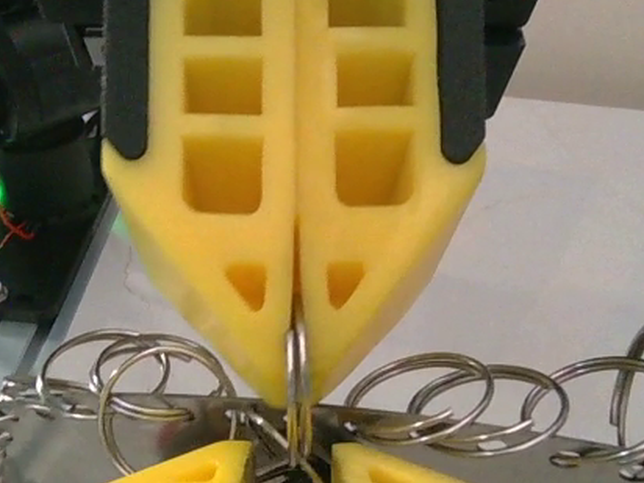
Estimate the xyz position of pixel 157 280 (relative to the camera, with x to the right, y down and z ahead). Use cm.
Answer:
(-2.4, 0.6, 8.7)

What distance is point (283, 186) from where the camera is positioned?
78 mm

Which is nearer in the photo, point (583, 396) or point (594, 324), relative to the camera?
point (583, 396)

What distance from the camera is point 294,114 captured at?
0.263ft

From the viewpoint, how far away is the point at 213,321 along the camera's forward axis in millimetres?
79

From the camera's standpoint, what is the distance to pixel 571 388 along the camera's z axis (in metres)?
0.346

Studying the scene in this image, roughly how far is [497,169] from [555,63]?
0.225 m

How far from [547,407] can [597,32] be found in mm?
465

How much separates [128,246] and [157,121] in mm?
334

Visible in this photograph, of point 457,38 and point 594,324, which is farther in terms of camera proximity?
point 594,324

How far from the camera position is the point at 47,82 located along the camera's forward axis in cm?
31.0

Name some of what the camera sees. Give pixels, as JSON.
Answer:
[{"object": "thin metal keyring", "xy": [296, 350]}]

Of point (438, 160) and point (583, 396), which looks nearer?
point (438, 160)

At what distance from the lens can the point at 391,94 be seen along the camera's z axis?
0.086 meters

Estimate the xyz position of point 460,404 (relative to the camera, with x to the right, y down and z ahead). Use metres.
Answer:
(0.073, 0.086, 0.328)

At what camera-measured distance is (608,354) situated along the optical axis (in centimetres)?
36.9

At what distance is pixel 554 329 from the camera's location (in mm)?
380

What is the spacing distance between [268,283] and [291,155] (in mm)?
17
